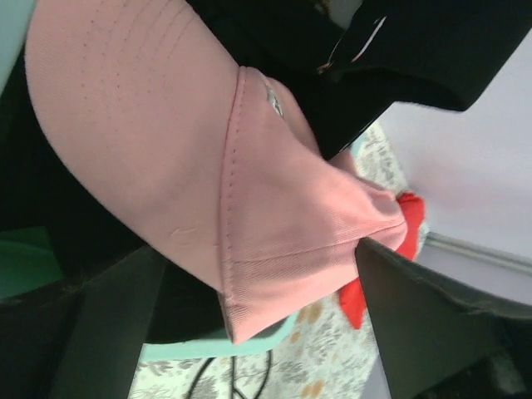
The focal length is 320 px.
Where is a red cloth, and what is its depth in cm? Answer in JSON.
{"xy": [412, 205], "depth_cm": 66.1}
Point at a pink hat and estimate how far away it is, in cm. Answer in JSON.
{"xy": [191, 145], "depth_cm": 13.2}
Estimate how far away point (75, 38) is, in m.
0.112
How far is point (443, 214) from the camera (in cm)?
75.5
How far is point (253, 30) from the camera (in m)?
0.178
